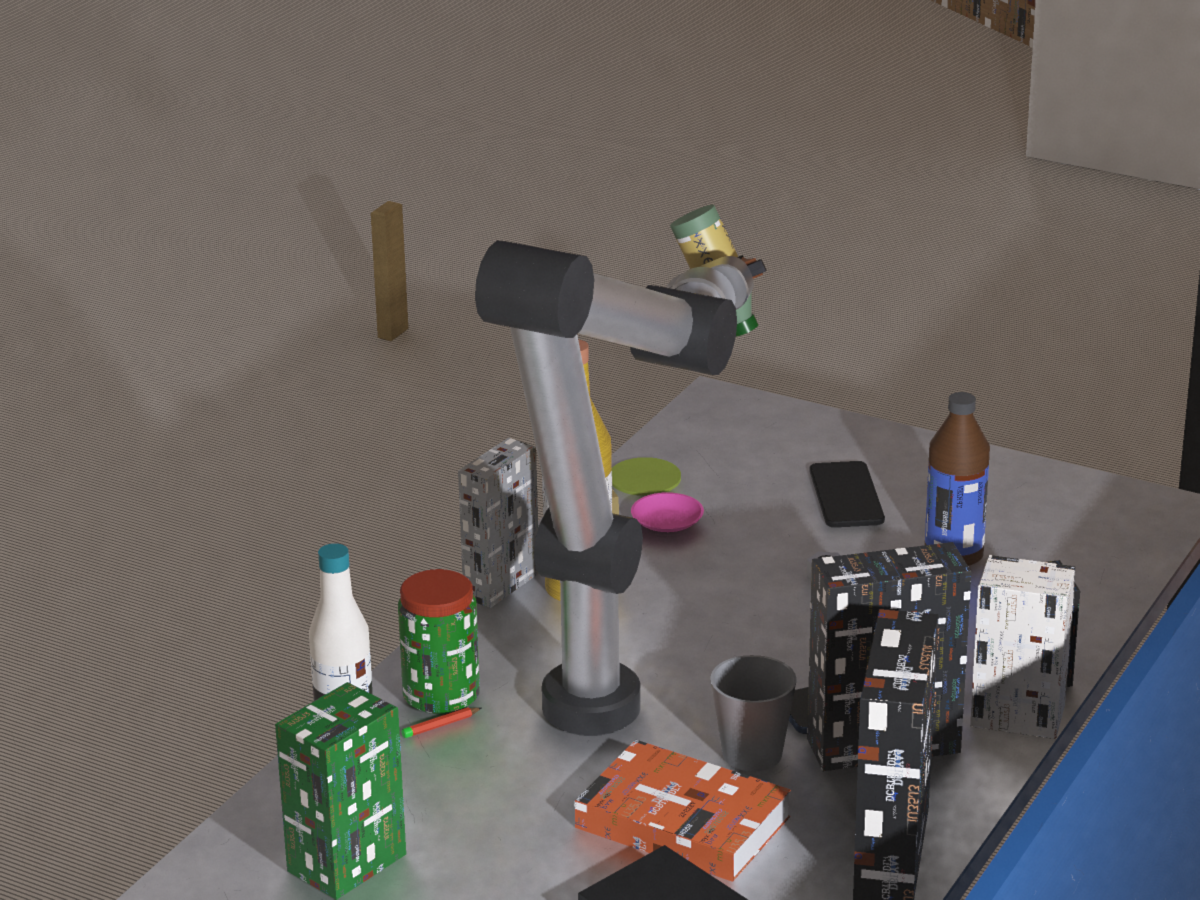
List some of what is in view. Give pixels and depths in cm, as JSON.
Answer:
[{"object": "box", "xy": [341, 789], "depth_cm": 266.0}, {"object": "book", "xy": [683, 808], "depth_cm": 277.5}]

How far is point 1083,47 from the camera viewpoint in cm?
611.7

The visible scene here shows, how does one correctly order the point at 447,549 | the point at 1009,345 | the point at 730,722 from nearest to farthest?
the point at 730,722, the point at 447,549, the point at 1009,345

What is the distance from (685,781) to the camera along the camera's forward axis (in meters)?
2.814

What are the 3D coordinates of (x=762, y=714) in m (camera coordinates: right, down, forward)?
(0.161, 0.263, 2.838)

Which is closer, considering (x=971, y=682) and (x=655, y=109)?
(x=971, y=682)

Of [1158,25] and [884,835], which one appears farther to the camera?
[1158,25]

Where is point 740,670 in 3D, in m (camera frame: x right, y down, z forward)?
(0.143, 0.224, 2.904)

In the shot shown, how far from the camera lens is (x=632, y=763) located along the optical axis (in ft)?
9.324

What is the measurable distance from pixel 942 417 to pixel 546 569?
8.106 ft

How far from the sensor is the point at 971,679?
302.5 centimetres

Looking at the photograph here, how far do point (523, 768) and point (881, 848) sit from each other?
41.4cm

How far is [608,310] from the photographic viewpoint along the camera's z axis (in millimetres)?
2701

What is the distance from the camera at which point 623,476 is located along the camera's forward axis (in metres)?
3.411

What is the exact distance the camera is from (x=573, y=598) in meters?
2.888

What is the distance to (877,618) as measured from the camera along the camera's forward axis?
8.881 feet

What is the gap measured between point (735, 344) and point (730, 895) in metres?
2.943

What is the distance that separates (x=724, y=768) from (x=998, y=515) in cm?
64.6
